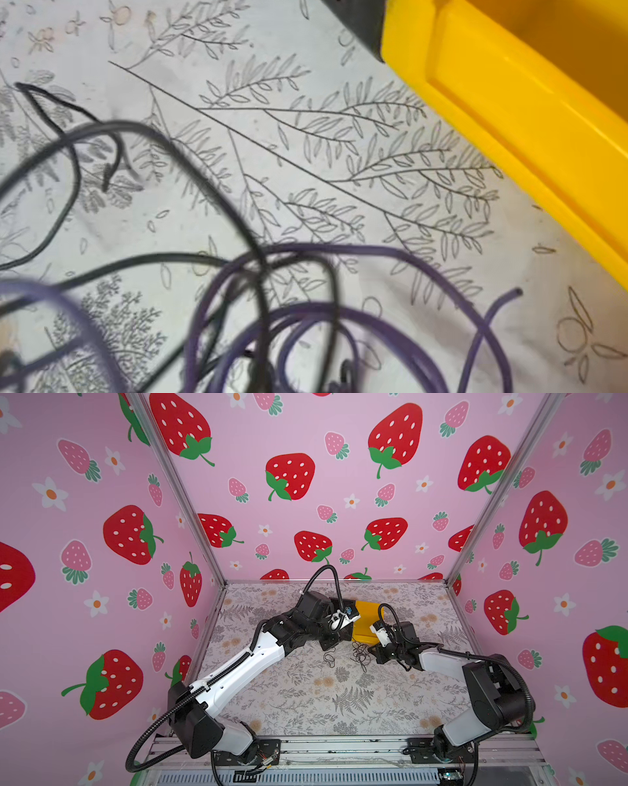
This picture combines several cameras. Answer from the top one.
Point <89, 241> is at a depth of 0.22 meters.
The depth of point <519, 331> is 0.13 meters.
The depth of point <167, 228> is 0.20 meters.
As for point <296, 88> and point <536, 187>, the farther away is point <296, 88>.
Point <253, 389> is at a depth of 0.17 meters.
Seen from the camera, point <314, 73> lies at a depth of 0.18 meters.
